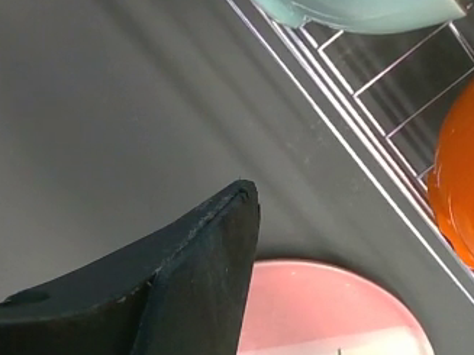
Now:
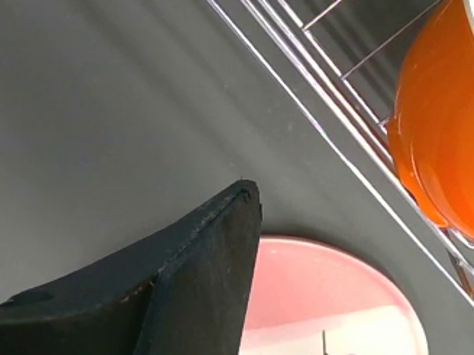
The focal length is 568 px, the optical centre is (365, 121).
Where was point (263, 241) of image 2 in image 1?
[285, 262]
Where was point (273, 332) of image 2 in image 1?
[292, 350]
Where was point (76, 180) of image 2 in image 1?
[118, 208]
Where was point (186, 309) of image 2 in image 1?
on the gripper
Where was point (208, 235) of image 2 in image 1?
on the gripper
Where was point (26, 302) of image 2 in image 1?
on the gripper
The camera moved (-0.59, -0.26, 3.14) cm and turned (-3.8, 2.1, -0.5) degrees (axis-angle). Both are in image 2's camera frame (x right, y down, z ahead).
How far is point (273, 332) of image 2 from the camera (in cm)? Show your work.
Match in image 1: (292, 350)
Lens distortion: small
Without the rotation = (292, 350) rotated by (3.8, -2.1, 0.5) degrees = (271, 308)
Parallax in y = 308 − 332 = -24 px
Pixels from centre = 308 − 121 = 187 px
Depth = (focal length × move down − pixels from centre × move ahead) / parallax = (568 × (-0.26) − 187 × 3.14) / (-24) = (-147.68 − 587.18) / (-24) = -734.86 / (-24) = 30.6 cm
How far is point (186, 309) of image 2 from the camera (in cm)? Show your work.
Match in image 1: it moves with the camera, so can't triangulate
Depth by eye ≈ 9.3 cm
